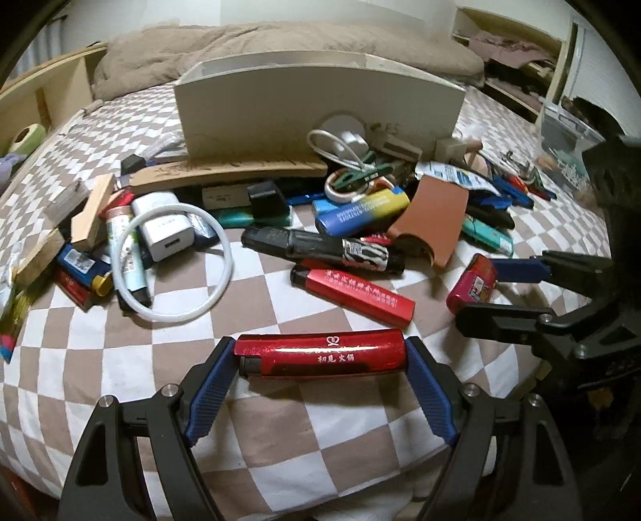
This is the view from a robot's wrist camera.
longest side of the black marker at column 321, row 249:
115 millimeters
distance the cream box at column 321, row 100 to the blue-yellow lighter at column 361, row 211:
107 millimeters
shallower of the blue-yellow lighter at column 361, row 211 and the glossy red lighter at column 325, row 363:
The glossy red lighter
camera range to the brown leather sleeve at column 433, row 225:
159 millimeters
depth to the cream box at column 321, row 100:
173 millimeters
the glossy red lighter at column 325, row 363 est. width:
20 millimeters
